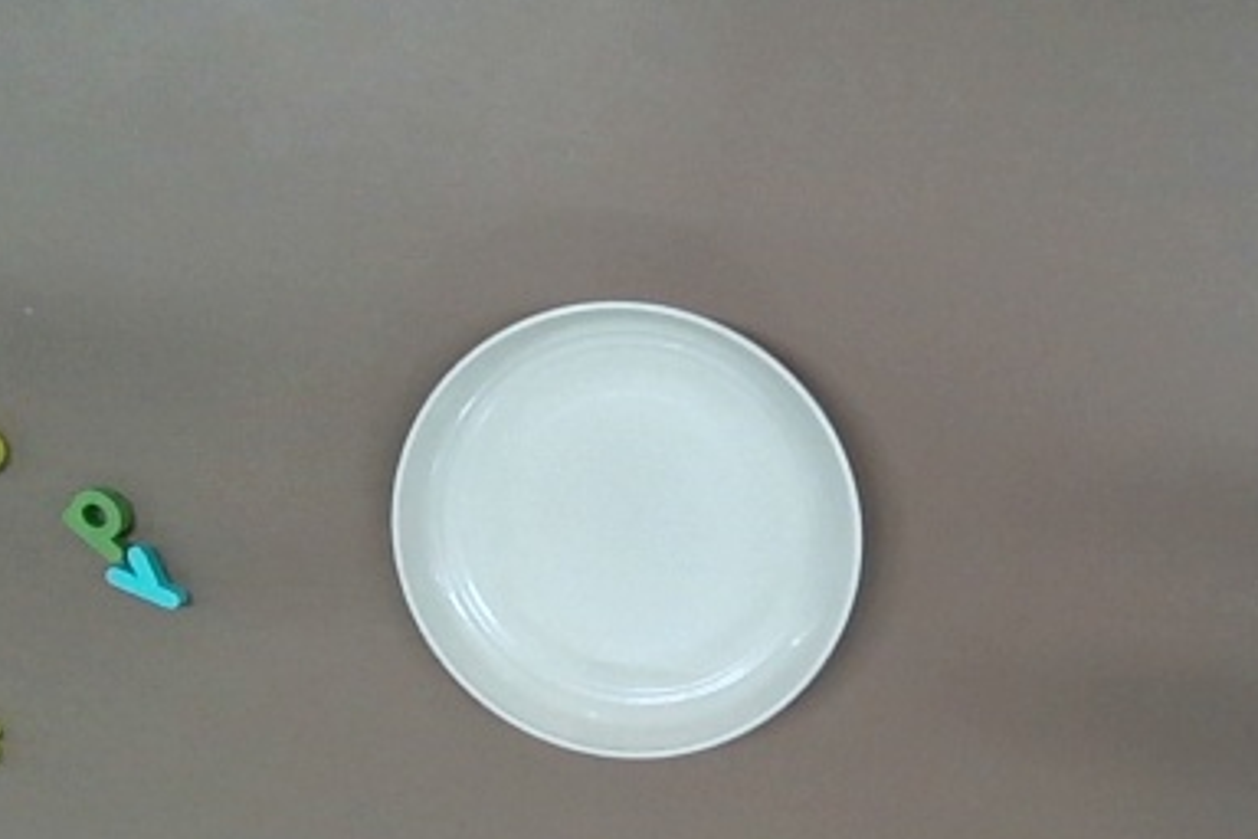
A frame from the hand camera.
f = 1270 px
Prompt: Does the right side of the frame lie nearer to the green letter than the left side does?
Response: no

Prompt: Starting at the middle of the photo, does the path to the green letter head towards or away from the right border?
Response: away from

